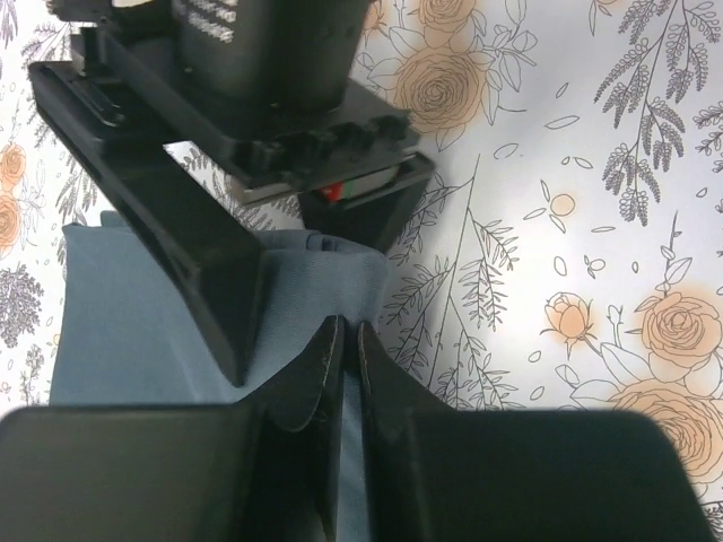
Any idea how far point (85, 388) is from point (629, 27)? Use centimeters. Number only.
31.3
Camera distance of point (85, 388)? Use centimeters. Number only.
24.1
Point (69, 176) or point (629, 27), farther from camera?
point (69, 176)
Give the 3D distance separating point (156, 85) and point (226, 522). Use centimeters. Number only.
12.5
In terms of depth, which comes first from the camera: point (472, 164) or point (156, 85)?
point (156, 85)
